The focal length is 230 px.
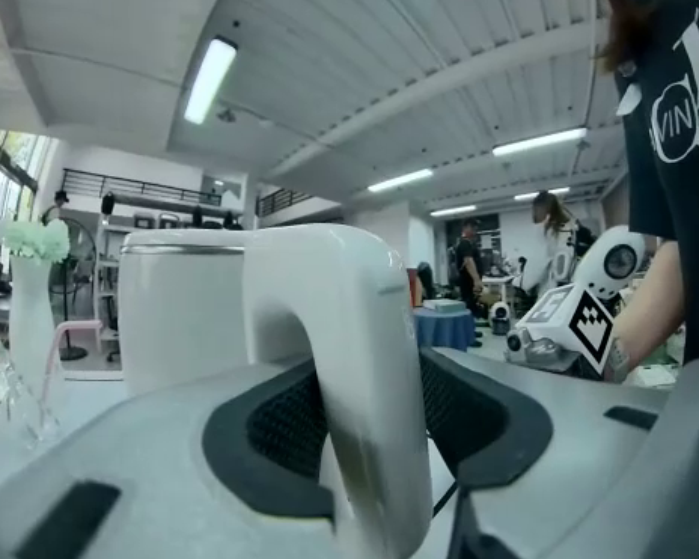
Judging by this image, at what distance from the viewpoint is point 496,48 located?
1.090 metres

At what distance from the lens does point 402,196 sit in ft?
17.088

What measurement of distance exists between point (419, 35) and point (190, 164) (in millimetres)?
3550

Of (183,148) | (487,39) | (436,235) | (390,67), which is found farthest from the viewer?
(436,235)

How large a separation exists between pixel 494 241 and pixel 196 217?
648.0cm

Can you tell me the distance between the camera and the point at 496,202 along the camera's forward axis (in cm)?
466.7

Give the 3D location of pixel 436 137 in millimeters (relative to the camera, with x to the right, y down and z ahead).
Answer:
(1228, -1988, 2681)

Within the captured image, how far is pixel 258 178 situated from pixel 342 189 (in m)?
1.909

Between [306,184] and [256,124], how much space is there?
1.932 meters

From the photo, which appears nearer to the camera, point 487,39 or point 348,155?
point 487,39

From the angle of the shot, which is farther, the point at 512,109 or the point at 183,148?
the point at 183,148

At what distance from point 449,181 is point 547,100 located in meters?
2.714

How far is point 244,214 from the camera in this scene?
3.476 metres

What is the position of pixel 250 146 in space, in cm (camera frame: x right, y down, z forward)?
(-157.2, -198.2, 299.8)

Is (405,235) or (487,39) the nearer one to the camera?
(487,39)

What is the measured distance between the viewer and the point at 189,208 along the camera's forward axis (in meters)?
2.596

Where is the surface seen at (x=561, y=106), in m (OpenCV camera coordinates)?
(2.547, -1.966, 1.547)

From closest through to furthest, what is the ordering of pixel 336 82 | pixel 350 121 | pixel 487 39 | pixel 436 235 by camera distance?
pixel 487 39 → pixel 336 82 → pixel 350 121 → pixel 436 235

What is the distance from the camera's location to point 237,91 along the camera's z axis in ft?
5.907

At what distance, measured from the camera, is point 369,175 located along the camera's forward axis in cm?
405.9

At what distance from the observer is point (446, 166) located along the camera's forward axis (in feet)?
11.471

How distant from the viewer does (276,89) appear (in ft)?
6.042

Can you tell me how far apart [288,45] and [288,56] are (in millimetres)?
120
